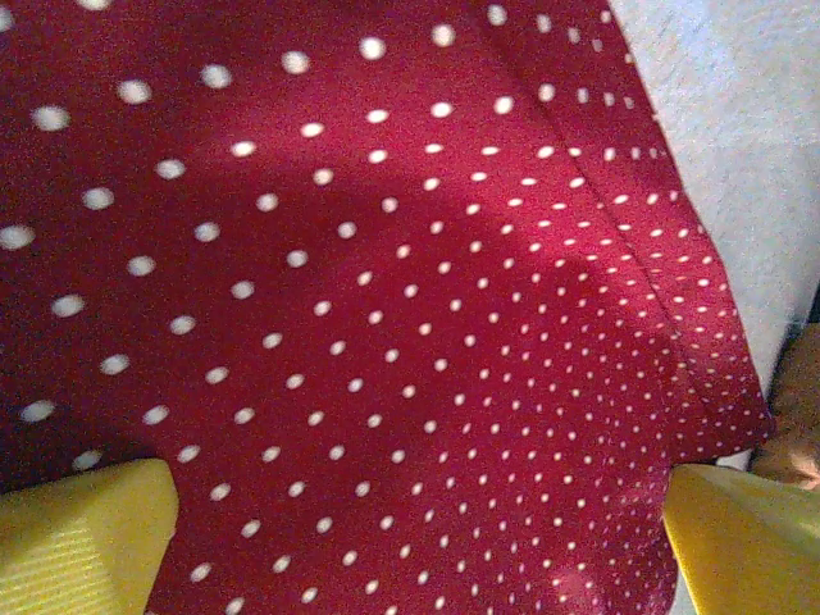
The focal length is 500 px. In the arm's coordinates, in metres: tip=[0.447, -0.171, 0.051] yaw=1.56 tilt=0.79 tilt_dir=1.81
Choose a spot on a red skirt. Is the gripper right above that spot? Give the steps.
Red skirt: at (385, 283)
Going straight down, the gripper lands at: (317, 424)
Offset right in the image ≈ 0.022 m
Offset up in the image ≈ 0.030 m
Image right, in the arm's axes = (cos(yaw), sin(yaw)) = (cos(1.56), sin(1.56)) = (0.011, 1.000)
Image up, in the arm's axes = (-sin(yaw), cos(yaw)) = (-1.000, 0.011)
Move = offset right * image right + offset up * image up = 0.022 * (0.011, 1.000) + 0.030 * (-1.000, 0.011) = (-0.030, 0.022) m
New position = tip + move = (0.447, -0.171) + (-0.030, 0.022) = (0.417, -0.149) m
Length of the move = sqrt((-0.030)^2 + 0.022^2) = 0.037 m
Lined up (within 0.02 m)? 0.037 >= 0.02, so no
